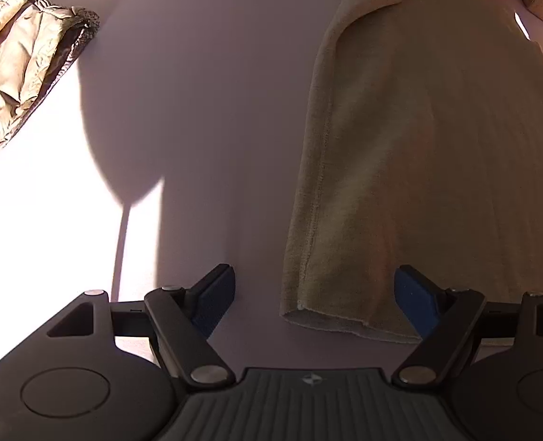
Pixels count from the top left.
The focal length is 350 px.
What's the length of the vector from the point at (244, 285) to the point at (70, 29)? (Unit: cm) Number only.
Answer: 19.9
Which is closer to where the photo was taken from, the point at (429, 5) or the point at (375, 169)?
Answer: point at (375, 169)
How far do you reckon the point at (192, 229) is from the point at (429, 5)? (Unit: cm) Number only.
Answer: 31.4
